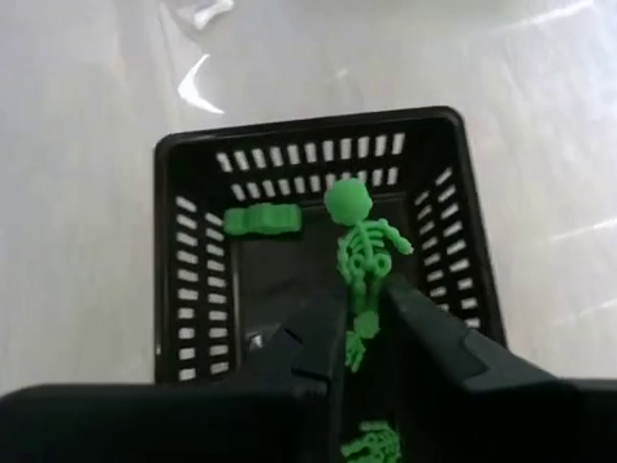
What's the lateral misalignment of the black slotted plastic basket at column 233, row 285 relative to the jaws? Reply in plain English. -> For the black slotted plastic basket: 5.4 centimetres left.
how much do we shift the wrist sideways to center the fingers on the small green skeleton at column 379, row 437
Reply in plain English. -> I'd say 0.9 centimetres right.
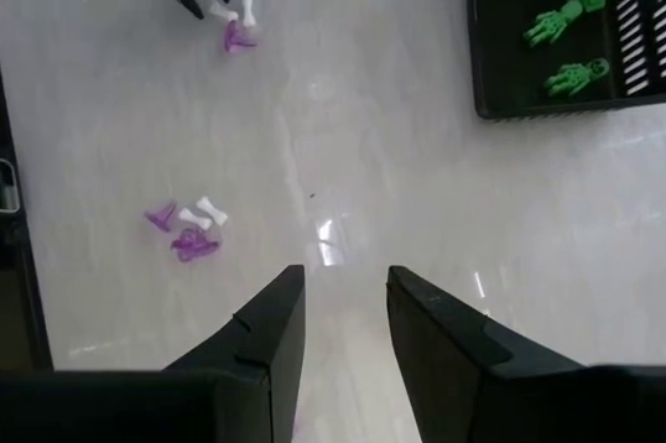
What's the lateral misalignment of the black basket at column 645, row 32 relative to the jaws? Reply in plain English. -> For the black basket at column 645, row 32: 17.7 centimetres right.
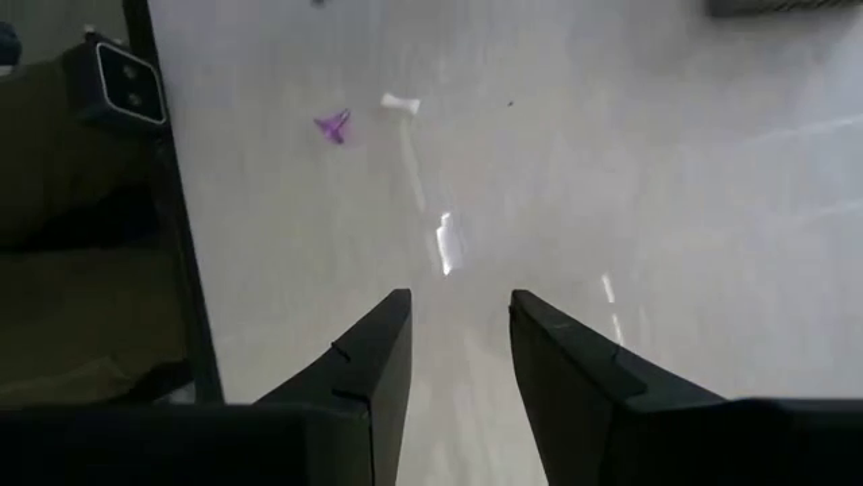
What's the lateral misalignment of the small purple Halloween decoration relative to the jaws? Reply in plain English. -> For the small purple Halloween decoration: 7.4 centimetres left.
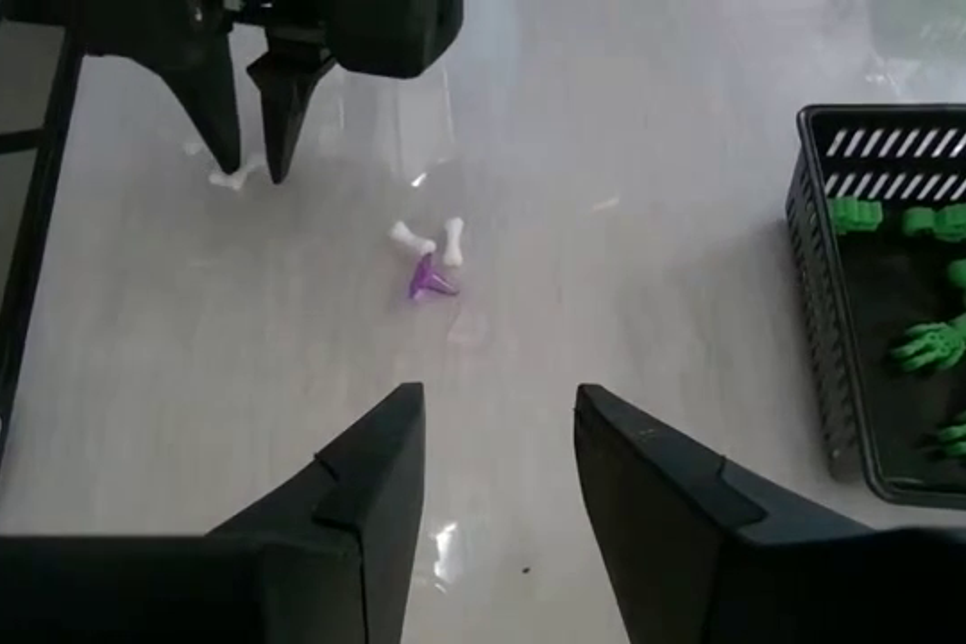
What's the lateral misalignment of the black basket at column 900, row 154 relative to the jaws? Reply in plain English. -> For the black basket at column 900, row 154: 17.5 centimetres right.
